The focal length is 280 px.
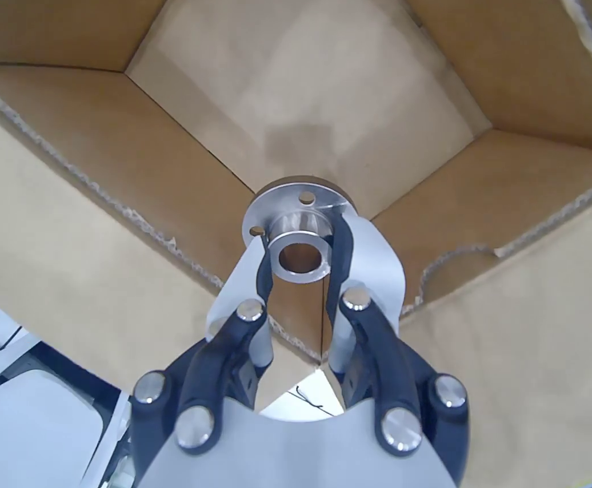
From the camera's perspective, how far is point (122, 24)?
0.683 feet

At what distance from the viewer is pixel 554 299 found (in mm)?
132

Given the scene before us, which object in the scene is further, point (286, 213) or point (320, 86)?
point (320, 86)

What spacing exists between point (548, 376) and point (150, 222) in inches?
9.74

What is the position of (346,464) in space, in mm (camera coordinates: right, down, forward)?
(10, 45, 53)

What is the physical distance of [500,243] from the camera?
15.0cm

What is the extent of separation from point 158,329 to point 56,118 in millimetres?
152

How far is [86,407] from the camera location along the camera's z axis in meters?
0.391

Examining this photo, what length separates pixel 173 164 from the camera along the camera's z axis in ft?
0.756

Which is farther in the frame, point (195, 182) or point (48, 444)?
point (48, 444)

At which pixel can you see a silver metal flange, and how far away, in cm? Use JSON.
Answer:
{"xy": [296, 221], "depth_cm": 12.7}

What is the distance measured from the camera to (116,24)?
0.669 feet

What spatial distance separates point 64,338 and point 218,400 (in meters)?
0.195

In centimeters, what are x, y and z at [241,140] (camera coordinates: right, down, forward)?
(-5.8, -10.7, 27.9)

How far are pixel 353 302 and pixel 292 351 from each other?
0.408 ft

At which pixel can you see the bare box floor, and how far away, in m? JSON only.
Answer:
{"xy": [320, 62], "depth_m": 0.237}

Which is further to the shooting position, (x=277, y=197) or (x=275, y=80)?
(x=275, y=80)

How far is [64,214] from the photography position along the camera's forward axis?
156mm

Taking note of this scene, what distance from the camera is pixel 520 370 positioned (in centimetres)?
14.0
